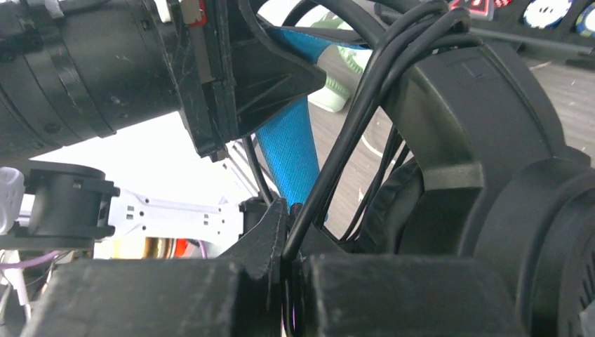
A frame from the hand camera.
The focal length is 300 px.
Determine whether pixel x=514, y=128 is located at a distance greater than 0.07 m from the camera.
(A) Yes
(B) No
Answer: A
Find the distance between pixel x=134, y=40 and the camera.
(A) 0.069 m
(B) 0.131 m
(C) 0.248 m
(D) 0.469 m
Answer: B
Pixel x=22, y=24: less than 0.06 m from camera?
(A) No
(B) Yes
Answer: A
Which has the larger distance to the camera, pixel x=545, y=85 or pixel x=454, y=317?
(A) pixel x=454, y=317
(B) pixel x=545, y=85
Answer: B
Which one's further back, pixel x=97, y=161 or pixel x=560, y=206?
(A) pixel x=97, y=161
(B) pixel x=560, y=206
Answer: A
